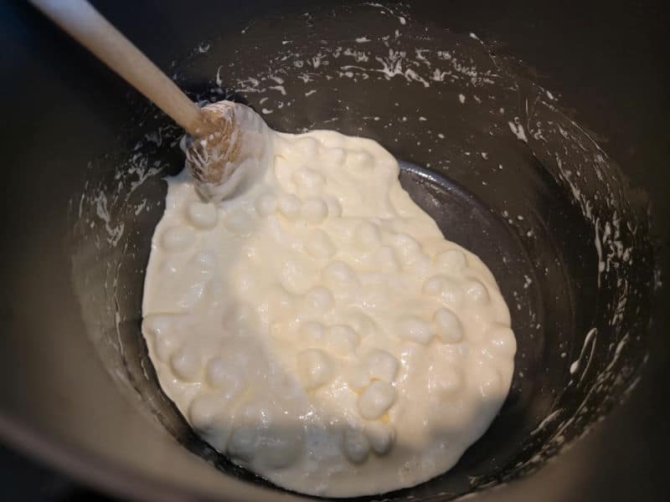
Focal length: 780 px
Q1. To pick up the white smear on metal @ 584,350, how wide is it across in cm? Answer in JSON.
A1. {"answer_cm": 0.5}

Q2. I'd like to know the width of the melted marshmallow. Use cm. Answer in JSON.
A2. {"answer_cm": 16.7}

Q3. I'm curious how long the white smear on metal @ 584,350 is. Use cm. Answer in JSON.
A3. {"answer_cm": 2.1}

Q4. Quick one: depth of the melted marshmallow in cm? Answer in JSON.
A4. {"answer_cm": 32.8}

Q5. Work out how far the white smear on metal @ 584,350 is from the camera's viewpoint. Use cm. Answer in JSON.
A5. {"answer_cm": 32.0}

